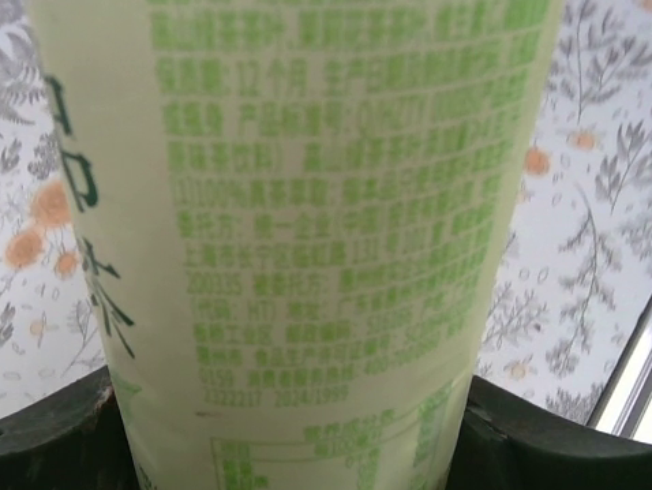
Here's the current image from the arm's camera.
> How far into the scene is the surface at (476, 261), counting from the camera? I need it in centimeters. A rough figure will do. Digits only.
6
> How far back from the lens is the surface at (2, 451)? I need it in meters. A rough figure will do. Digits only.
0.06
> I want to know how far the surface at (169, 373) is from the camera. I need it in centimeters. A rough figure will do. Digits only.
6
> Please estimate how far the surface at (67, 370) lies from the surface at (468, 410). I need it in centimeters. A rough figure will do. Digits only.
32
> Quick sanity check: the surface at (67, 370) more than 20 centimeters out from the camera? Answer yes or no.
Yes
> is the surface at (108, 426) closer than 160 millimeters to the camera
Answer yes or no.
Yes
